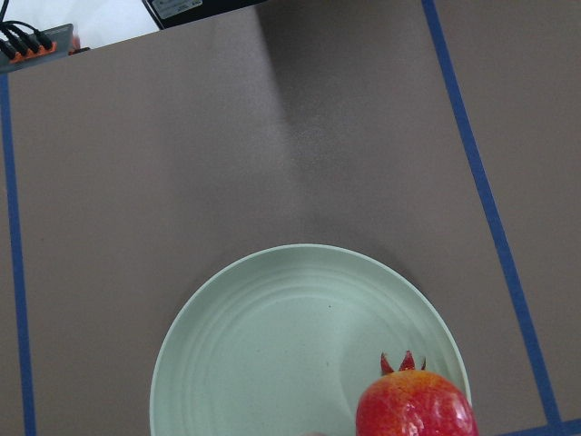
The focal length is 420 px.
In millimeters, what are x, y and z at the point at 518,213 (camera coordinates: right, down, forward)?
(183, -2, 336)

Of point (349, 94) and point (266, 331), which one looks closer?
point (266, 331)

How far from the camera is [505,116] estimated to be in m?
0.352

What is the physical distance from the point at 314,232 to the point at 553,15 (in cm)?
28.3

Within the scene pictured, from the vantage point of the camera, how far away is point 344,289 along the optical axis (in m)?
0.330

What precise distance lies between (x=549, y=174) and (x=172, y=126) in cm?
32.4

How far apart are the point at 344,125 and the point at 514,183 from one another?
14.7cm

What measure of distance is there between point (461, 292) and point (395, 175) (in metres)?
0.107

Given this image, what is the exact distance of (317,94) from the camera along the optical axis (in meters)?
0.372

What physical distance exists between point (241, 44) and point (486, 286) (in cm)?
29.9

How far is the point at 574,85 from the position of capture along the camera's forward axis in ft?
1.150

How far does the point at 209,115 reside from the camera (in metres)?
0.379

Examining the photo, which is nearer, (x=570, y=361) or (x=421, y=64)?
(x=570, y=361)

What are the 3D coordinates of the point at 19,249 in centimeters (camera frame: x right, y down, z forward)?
(-24.3, 2.9, 37.4)

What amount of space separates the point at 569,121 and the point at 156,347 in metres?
0.389

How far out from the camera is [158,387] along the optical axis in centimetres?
31.0

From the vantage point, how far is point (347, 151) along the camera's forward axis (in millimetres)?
360

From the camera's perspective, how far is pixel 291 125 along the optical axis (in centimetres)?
36.9

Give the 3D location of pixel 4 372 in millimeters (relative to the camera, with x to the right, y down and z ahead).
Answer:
(-243, 133, 355)

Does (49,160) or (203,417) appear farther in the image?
(49,160)

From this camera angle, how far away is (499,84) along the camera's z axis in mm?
357
